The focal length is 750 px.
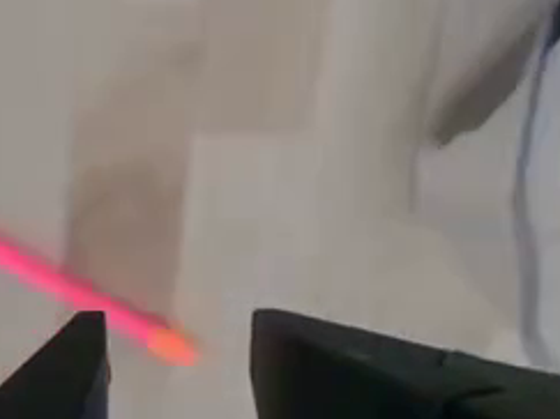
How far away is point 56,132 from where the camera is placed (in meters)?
0.28

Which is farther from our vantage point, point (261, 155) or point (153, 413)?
point (153, 413)

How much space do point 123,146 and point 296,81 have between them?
71 mm

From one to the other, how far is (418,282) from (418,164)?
5.2 cm

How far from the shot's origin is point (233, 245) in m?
0.31

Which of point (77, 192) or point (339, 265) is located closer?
point (77, 192)

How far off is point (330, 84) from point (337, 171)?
0.117 feet

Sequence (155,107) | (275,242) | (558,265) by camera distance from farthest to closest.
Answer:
1. (558,265)
2. (275,242)
3. (155,107)

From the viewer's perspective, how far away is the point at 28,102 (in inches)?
10.85

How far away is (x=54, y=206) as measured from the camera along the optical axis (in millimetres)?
291

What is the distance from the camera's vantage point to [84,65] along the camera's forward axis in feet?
0.91

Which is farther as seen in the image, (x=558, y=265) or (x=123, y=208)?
(x=558, y=265)

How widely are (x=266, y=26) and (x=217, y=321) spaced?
123 mm

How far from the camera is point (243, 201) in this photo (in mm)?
309

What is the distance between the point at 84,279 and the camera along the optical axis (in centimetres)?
30.3

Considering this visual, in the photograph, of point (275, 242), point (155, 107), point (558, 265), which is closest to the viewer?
point (155, 107)

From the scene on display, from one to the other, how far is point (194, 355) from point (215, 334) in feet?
0.04

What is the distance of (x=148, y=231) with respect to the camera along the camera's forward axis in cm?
30.3

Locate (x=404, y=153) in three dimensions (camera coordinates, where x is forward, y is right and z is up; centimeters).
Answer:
(32.0, 4.7, 2.2)

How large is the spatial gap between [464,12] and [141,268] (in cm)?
15.9

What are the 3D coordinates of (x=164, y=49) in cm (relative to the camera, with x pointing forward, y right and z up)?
(28.3, -4.4, 6.1)

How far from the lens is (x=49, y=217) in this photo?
291 mm

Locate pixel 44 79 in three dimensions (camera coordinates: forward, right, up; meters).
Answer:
(0.275, -0.088, 0.050)
